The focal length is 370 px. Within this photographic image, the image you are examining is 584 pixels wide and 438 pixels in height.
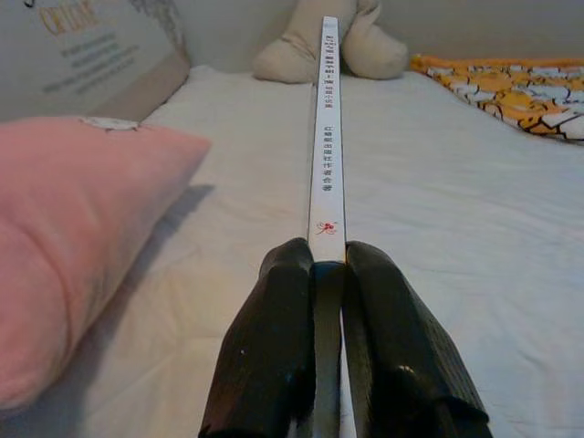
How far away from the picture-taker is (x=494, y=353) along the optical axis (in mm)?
326

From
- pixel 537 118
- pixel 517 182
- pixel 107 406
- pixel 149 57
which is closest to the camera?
pixel 107 406

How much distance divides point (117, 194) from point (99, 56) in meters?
0.515

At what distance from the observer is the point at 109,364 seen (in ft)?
1.013

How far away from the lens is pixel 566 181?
0.591 meters

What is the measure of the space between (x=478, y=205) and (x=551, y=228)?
9.2 centimetres

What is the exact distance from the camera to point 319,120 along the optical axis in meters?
0.140

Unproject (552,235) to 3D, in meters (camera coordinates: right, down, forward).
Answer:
(0.325, 0.020, 0.467)

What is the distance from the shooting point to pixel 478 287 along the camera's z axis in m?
0.390

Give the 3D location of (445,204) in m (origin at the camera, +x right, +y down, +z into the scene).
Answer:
(0.214, -0.021, 0.530)

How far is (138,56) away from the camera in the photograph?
2.755 ft

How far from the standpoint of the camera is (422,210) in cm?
51.6

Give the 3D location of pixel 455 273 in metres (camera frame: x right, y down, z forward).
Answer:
(0.176, 0.059, 0.407)

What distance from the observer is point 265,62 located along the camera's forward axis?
1060 mm

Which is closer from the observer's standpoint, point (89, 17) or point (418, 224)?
point (418, 224)

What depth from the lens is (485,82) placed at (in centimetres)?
105.3

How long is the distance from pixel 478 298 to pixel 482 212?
181 mm

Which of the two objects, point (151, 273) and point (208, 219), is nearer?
point (151, 273)

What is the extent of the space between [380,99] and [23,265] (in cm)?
87.3

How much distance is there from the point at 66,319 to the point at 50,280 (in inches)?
1.12

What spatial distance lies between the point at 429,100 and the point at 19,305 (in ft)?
3.097

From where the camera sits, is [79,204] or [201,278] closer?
[79,204]

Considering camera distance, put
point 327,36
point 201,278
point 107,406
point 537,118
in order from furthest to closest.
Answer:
point 537,118
point 201,278
point 107,406
point 327,36
